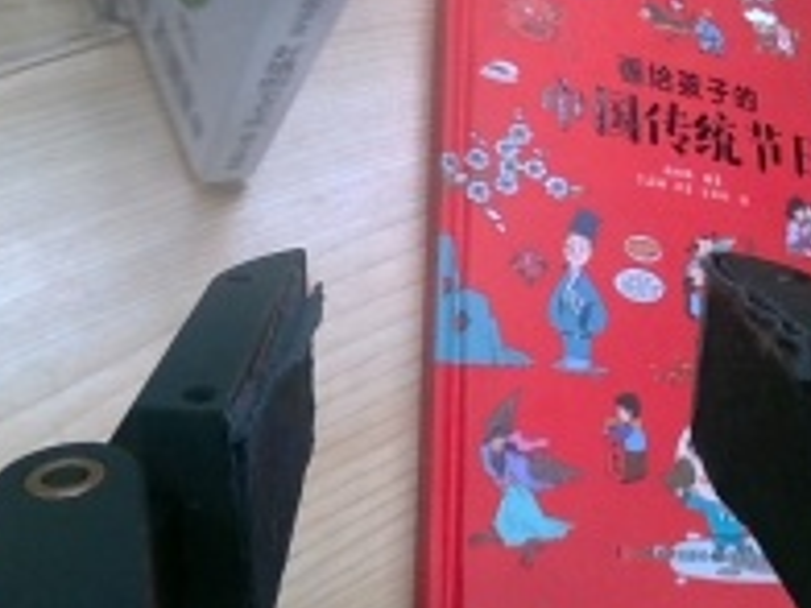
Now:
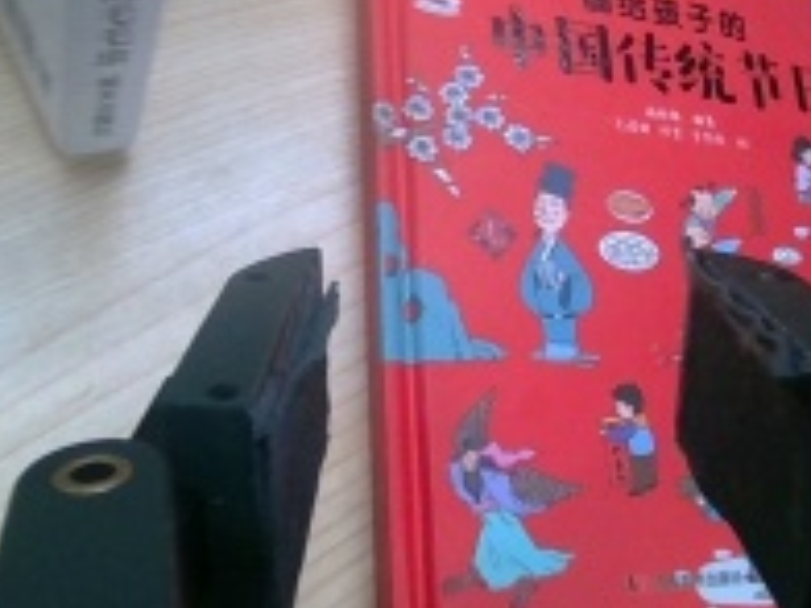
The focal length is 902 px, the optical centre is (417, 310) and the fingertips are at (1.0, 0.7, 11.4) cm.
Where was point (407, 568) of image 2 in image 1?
[442, 523]
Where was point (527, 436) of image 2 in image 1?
[544, 429]
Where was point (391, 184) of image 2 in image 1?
[451, 219]
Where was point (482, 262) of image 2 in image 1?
[518, 287]
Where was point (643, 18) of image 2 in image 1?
[669, 90]
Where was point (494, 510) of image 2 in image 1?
[513, 485]
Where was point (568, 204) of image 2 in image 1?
[593, 244]
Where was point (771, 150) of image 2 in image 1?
[769, 208]
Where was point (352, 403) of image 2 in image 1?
[406, 393]
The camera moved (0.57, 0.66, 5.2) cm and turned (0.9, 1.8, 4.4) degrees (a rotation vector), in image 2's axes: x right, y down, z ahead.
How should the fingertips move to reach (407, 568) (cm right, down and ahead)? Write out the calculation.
Match in image 1: (442, 523)
Lens distortion: small
Without the rotation = (442, 523) rotated by (-0.9, -1.8, -4.4) degrees = (431, 536)
Shift in y = 536 - 568 = -32 px
Pixels from centre = 536 - 310 = 226 px
Depth = (focal length × move down - pixels from centre × move ahead) / shift = (902 × 0.66 - 226 × 5.2) / (-32) = (595.32 - 1175.2) / (-32) = -579.88 / (-32) = 18.1 cm
Right of the camera = (x - centre x) × depth / focal length = (407 - 417) × 18.1 / 902 = -0.2 cm
Down from the camera = (y - centre y) × depth / focal length = (568 - 310) × 18.1 / 902 = 5.2 cm
Offset = (right, down, depth) - fingertips = (-0.2, 5.2, 18.1) - (1.0, 0.7, 11.4) = (-1.2, 4.5, 6.7) cm
Would closing now pinch that exact spot? no
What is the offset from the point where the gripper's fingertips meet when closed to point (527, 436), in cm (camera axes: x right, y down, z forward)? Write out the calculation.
Match in image 1: (544, 429)
Lens distortion: small
Without the rotation = (544, 429) rotated by (-0.9, -1.8, -4.4) degrees = (525, 434)
Shift in x = 525 - 527 = -2 px, too small to triangulate
Estimated depth ≈ 19.9 cm
Right of the camera = (x - centre x) × depth / focal length = (527 - 417) × 19.9 / 902 = 2.4 cm
Down from the camera = (y - centre y) × depth / focal length = (436 - 310) × 19.9 / 902 = 2.8 cm
Offset = (right, down, depth) - fingertips = (2.4, 2.8, 19.9) - (1.0, 0.7, 11.4) = (1.4, 2.1, 8.5) cm
Would closing now pinch that exact spot? no
